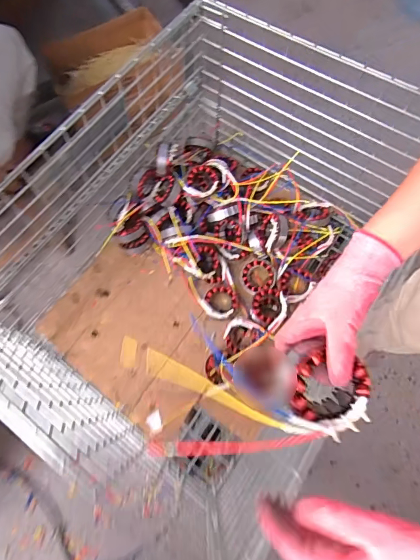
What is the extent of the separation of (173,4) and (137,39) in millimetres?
438

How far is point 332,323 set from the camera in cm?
41.3

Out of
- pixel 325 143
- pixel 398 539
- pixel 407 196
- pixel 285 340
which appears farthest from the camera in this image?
pixel 325 143

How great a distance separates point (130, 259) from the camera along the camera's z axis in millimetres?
1073

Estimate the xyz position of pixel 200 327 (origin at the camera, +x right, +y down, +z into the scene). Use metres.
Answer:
(-0.030, 0.113, 1.039)

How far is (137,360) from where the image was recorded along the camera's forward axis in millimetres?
1008

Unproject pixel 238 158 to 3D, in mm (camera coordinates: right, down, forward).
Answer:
(84, -371, 1150)

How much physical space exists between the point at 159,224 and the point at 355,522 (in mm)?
787

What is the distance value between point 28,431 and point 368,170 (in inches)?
32.33

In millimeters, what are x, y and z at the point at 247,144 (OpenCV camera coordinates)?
(105, -387, 1069)

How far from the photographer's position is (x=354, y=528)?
341 millimetres

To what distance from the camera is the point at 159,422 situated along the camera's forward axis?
956 mm

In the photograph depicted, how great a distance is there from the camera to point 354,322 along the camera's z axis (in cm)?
40.2

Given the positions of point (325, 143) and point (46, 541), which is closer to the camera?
point (325, 143)

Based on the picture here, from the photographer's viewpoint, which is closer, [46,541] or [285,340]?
[285,340]

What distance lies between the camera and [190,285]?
102.4 centimetres

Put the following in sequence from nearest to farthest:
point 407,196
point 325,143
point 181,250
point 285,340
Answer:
point 407,196
point 285,340
point 325,143
point 181,250

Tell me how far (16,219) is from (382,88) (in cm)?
71.3

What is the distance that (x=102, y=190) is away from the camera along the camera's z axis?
2.923 ft

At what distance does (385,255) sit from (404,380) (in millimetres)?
856

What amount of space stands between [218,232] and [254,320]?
0.237 metres

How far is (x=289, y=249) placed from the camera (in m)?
1.048

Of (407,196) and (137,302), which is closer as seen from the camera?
(407,196)
